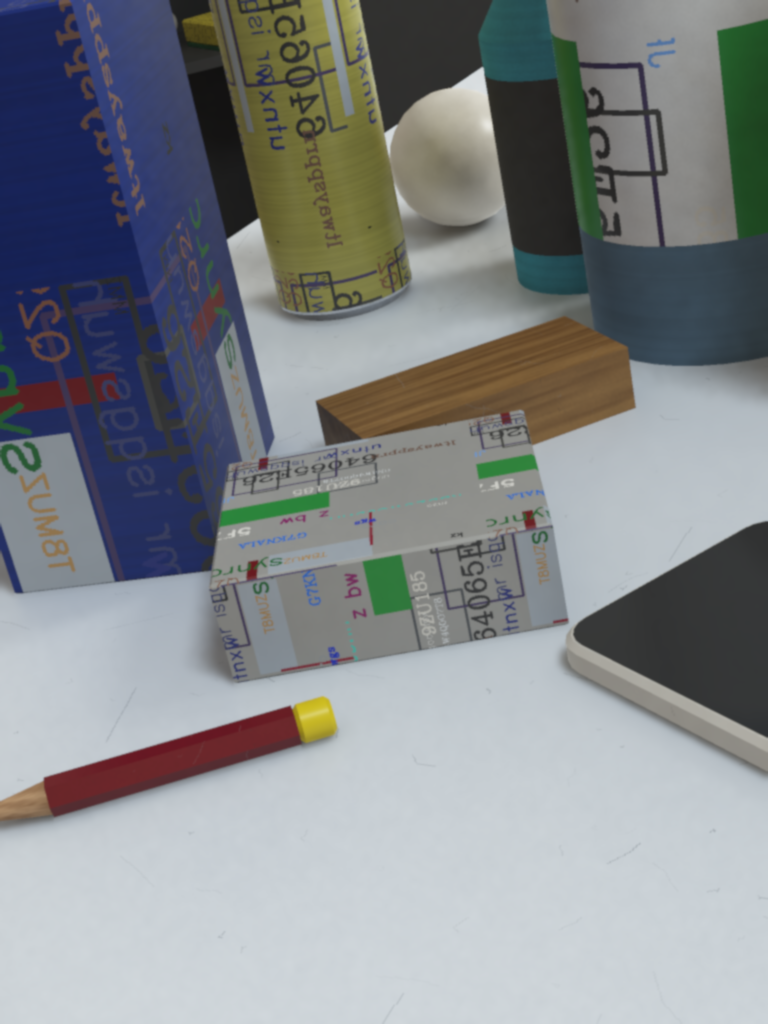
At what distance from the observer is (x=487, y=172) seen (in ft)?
2.206

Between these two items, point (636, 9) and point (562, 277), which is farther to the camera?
point (562, 277)

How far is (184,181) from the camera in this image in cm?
46.7

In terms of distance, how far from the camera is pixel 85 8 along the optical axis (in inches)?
15.78

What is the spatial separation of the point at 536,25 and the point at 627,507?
20.2 cm

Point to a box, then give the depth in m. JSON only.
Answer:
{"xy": [384, 548], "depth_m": 0.390}

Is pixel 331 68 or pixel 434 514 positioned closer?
pixel 434 514

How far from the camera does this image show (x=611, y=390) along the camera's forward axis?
49.7cm

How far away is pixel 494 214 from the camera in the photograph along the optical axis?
2.333 feet

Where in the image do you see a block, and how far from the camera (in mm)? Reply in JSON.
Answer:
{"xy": [493, 380], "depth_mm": 491}

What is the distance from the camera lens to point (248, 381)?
0.511 metres

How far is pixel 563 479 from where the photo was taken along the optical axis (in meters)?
0.469

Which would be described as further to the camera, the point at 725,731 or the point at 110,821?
the point at 110,821

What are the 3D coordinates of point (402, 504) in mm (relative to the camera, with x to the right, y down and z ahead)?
(5, -2, 410)

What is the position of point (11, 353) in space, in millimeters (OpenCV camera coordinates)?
(-98, -42, 435)

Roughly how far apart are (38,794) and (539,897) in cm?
11.7

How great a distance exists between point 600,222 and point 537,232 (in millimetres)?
78

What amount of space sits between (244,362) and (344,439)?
1.75 inches

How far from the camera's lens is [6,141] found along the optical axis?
1.340ft
